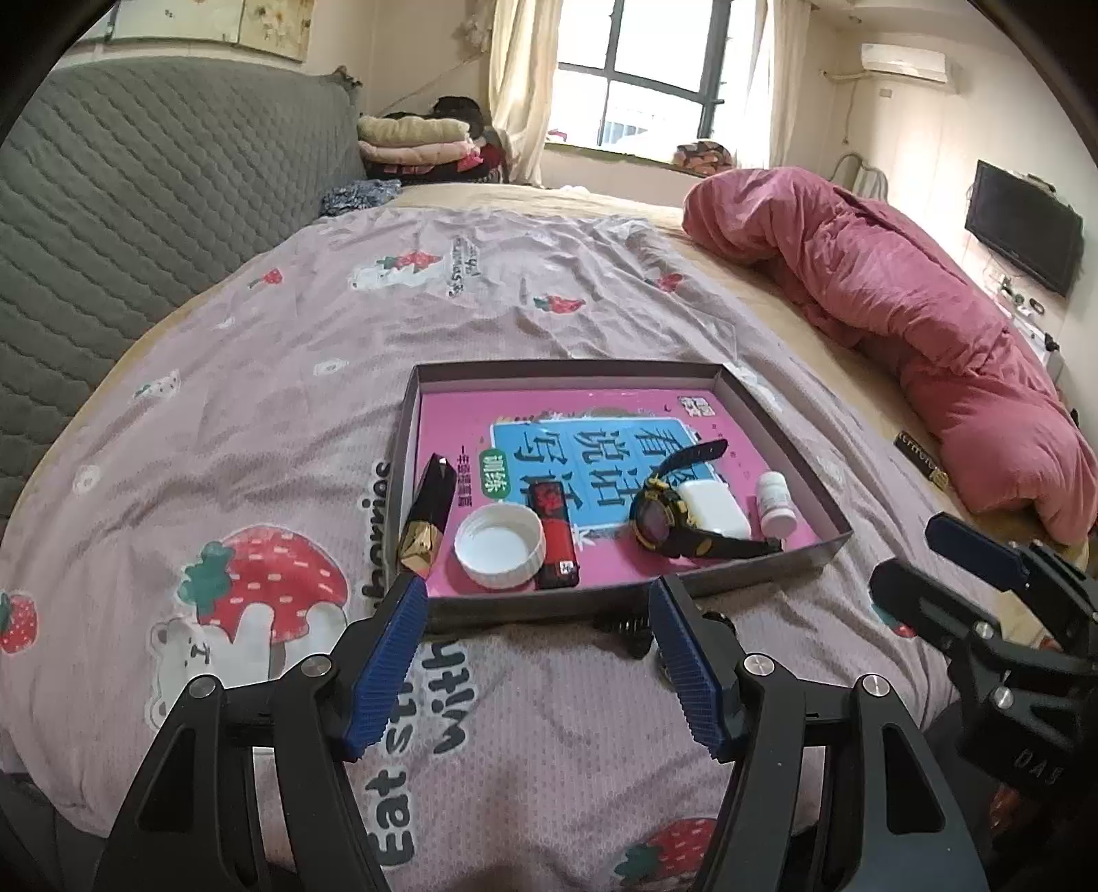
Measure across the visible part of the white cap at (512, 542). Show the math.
True span ~ 5.1 cm
Endpoints: (456, 556), (544, 535)
Span in pixels = sqrt((544 - 456)**2 + (556 - 535)**2) = 90 px
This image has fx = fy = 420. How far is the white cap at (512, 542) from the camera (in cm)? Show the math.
Distance = focal length * true span / span in pixels = 420 * 5.1 / 90 = 23.8 cm
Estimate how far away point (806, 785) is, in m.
0.159
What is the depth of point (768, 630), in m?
0.231
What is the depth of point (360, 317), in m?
0.468
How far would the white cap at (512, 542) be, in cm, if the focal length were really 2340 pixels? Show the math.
Distance = focal length * true span / span in pixels = 2340 * 5.1 / 90 = 132.6 cm
